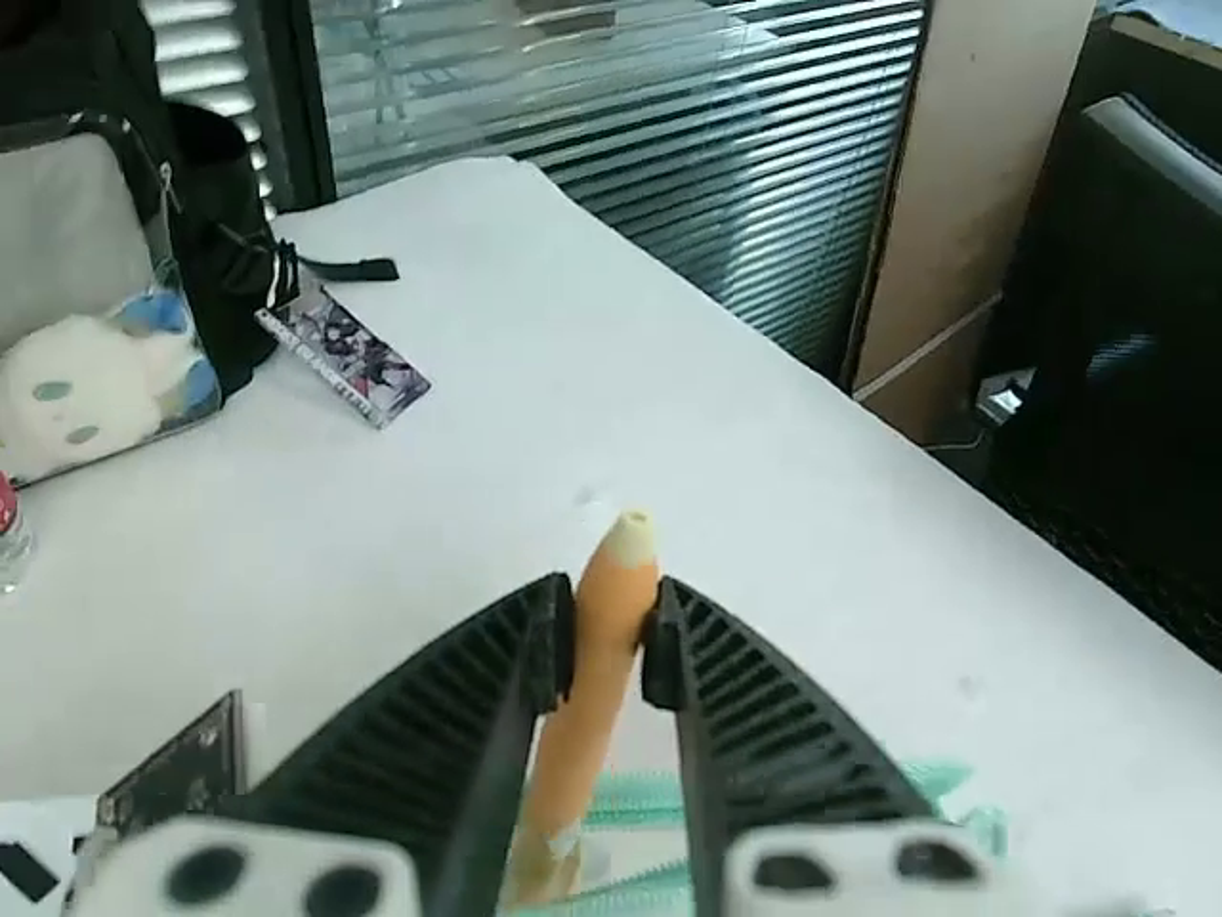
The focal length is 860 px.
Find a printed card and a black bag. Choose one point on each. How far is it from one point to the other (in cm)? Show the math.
Printed card: pixel (346, 354), depth ≈ 52.6 cm
Black bag: pixel (189, 190), depth ≈ 44.0 cm
Offset across the image ≈ 8.9 cm
Depth offset = 52.6 - 44.0 = 8.6 cm
Straight-line distance = sqrt(offset across the image^2 + depth offset^2) = sqrt(8.9^2 + 8.6^2) = 12.4 cm
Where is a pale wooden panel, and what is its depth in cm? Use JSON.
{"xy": [955, 174], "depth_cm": 114.9}
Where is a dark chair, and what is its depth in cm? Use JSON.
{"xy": [1148, 285], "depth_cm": 49.7}
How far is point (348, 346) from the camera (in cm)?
52.9
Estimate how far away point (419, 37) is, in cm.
69.4
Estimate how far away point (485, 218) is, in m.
0.69
